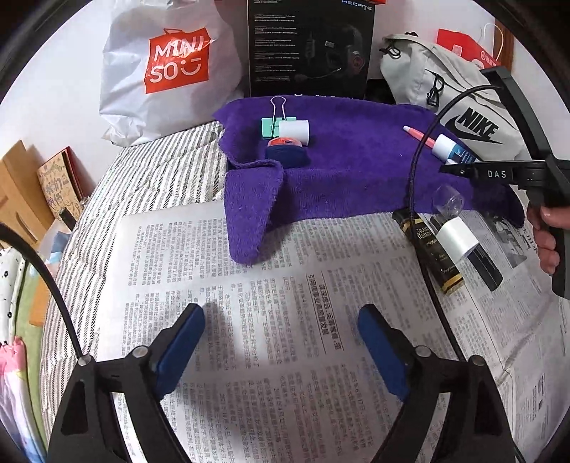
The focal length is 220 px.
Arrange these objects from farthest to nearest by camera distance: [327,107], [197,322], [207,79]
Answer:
[327,107] → [207,79] → [197,322]

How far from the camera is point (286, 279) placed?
131 mm

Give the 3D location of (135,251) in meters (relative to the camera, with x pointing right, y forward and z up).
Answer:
(-0.109, 0.138, -0.003)

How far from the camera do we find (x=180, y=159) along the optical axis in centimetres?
22.2

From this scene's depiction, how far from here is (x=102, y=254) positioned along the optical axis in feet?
0.46

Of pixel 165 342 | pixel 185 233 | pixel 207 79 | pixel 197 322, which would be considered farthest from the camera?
pixel 207 79

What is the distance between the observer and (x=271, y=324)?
11.4 cm

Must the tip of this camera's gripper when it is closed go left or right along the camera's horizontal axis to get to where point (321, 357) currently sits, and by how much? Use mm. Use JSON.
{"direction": "right", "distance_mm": 21}

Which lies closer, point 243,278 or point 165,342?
point 165,342

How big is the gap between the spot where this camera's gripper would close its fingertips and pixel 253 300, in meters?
0.02

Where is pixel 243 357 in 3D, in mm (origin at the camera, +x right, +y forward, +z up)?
(-19, 102, -57)

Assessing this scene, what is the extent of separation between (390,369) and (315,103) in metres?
0.32

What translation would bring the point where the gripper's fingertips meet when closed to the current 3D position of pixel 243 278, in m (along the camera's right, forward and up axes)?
(-0.023, 0.000, 0.016)

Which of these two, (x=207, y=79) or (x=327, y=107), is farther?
(x=327, y=107)

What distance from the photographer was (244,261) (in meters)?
0.13

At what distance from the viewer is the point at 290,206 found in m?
0.15

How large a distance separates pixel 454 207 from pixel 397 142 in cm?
15.3

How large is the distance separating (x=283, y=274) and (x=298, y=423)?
0.284ft

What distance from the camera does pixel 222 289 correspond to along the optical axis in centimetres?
12.5

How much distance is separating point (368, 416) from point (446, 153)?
298 millimetres

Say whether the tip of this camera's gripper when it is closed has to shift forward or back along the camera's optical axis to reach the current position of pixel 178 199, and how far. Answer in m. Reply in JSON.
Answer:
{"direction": "forward", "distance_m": 0.050}

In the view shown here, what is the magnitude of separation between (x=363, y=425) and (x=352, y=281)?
0.09 metres

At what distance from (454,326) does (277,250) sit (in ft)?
0.44

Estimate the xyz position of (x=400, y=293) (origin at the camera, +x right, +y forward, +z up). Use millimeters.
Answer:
(76, 124, -29)

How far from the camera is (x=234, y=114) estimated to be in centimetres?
21.2

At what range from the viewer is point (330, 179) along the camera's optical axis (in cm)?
13.5

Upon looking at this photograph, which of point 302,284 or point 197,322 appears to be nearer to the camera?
point 197,322
